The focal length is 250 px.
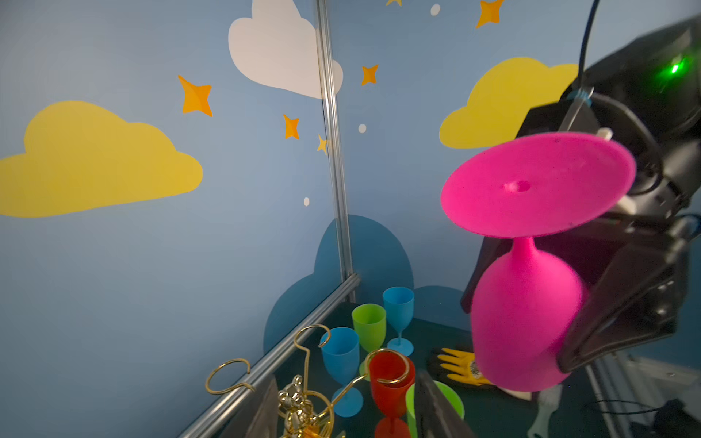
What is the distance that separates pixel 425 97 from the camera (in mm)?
664

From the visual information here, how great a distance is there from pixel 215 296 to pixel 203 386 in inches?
6.93

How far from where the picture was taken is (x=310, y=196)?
0.765 m

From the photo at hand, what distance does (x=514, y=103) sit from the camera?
581mm

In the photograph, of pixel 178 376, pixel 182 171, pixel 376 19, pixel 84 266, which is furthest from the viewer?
pixel 376 19

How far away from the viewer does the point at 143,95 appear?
38.4 centimetres

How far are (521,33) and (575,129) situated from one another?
60.3 cm

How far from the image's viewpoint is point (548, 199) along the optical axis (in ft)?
0.351

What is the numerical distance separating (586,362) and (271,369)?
23.97 inches

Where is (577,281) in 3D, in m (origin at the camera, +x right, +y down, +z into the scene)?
(0.147, 0.022, 0.156)

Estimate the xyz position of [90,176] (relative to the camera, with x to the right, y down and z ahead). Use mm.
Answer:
(-354, -89, 342)

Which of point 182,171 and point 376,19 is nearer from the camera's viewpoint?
point 182,171

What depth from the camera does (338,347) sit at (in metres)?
0.558

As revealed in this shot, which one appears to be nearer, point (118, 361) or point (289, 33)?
point (118, 361)

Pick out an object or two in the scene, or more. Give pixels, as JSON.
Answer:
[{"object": "blue goblet", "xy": [340, 354]}, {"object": "red goblet", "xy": [391, 382]}]

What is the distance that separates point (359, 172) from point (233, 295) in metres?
0.524

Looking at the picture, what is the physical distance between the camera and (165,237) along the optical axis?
0.430 m

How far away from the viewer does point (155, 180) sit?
409mm
